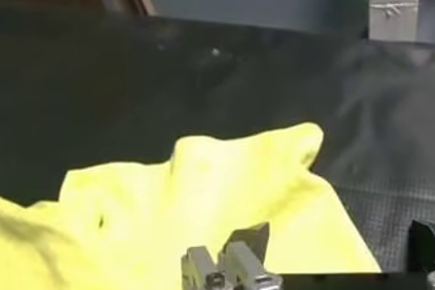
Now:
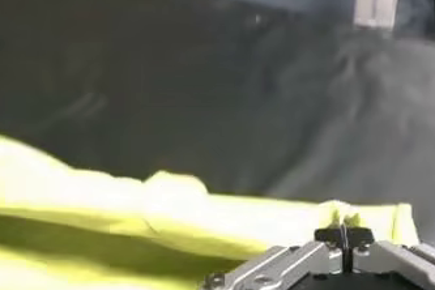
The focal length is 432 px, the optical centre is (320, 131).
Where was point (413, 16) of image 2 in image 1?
out of view
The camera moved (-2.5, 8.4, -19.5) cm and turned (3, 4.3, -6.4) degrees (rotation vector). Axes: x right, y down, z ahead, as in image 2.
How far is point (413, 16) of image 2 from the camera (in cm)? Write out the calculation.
In image 1: out of view, so can't triangulate
Depth by eye ~ 224.8 cm
